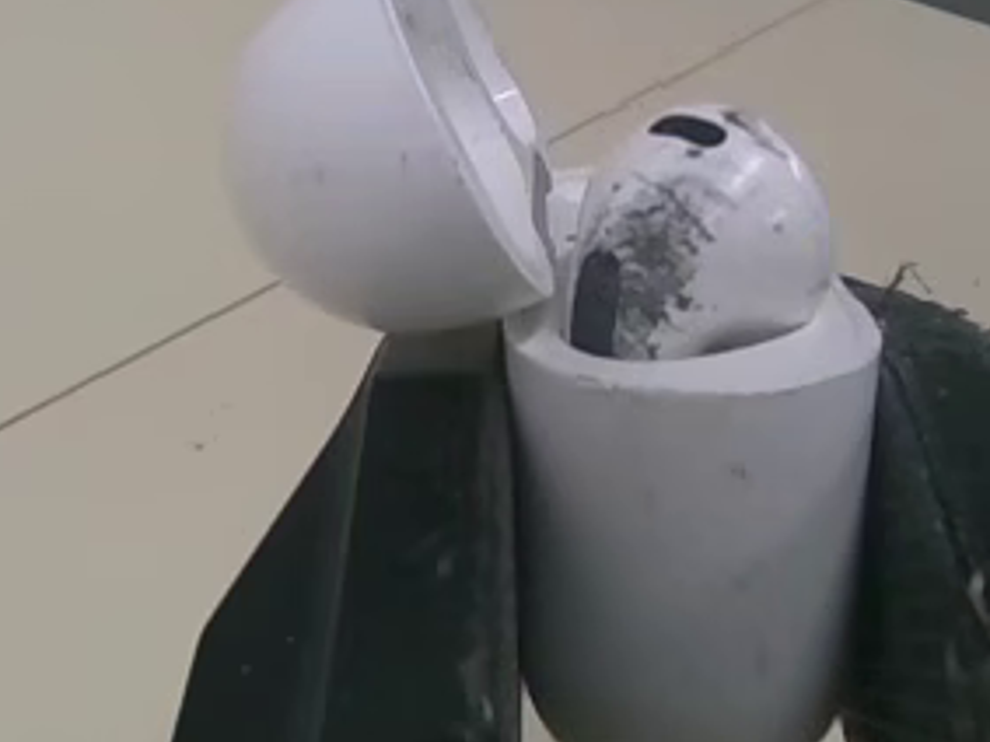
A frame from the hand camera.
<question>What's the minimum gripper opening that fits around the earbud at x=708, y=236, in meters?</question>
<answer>0.014 m.</answer>
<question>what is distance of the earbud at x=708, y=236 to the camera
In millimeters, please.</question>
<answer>72 mm.</answer>
